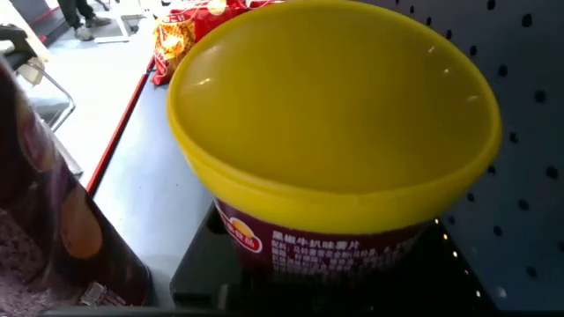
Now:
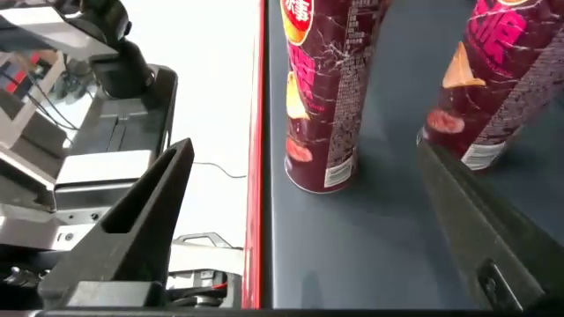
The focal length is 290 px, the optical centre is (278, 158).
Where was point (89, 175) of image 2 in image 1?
out of view
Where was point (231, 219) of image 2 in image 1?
hidden
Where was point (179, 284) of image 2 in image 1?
out of view
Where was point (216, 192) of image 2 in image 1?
hidden
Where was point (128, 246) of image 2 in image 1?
on the gripper
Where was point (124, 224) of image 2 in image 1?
on the gripper
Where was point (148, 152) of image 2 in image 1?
out of view
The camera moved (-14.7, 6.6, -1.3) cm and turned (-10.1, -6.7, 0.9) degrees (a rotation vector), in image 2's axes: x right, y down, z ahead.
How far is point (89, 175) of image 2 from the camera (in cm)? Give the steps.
Match in image 1: out of view, so can't triangulate
Depth ≈ 43.0 cm
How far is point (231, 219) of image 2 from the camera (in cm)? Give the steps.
Match in image 1: hidden, so can't triangulate
Depth ≈ 126.3 cm
